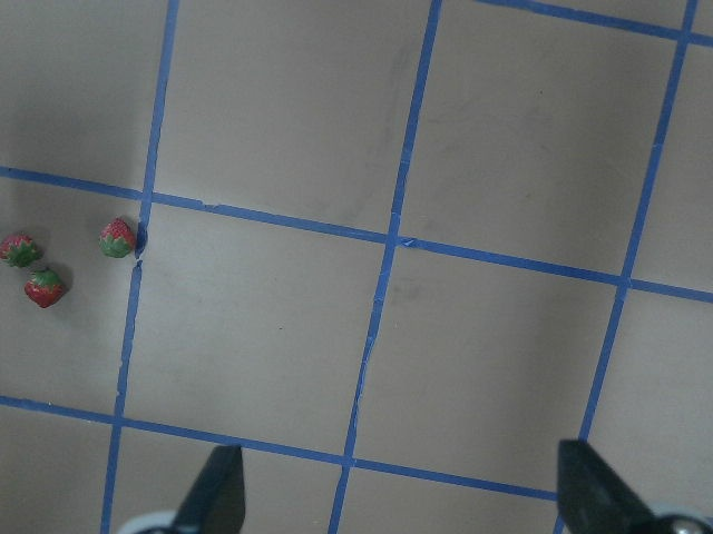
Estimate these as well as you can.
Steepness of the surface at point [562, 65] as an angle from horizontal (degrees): 0
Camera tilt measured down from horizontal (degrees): 82
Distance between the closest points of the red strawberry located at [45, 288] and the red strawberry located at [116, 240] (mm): 60
